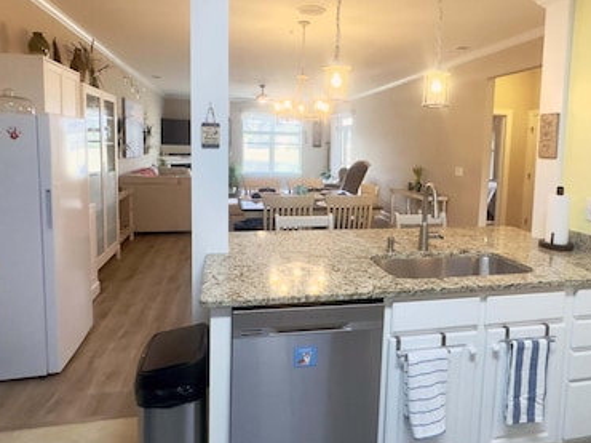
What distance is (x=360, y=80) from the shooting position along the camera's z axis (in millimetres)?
7579

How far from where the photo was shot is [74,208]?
2897mm

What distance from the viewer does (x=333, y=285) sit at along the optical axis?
1682mm

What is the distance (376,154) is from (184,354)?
23.2 feet

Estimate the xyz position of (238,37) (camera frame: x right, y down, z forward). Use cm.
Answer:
(-62, -206, 458)

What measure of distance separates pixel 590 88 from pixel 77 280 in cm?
335

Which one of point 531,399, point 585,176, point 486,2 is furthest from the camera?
point 486,2

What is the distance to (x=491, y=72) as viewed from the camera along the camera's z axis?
15.1 feet

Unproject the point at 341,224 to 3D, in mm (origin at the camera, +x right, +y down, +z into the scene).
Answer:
(467, 7, 4253)

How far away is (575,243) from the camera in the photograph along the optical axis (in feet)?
7.60

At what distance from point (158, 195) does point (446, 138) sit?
4220mm

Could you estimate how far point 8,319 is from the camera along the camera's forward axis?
263cm

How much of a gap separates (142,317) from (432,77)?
2862 mm

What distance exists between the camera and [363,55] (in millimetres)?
5390

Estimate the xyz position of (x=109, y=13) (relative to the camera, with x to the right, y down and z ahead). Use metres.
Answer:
(-1.73, -1.96, 3.89)

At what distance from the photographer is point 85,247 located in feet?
10.3

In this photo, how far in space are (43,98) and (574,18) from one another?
3.56 metres

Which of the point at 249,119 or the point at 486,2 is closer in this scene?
the point at 486,2

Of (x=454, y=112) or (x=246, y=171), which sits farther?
(x=246, y=171)

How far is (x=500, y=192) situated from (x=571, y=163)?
4.15 metres

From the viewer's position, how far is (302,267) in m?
1.91

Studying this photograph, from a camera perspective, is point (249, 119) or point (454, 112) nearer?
point (454, 112)

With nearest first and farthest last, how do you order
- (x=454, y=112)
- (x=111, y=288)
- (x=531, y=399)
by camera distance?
(x=531, y=399) < (x=111, y=288) < (x=454, y=112)
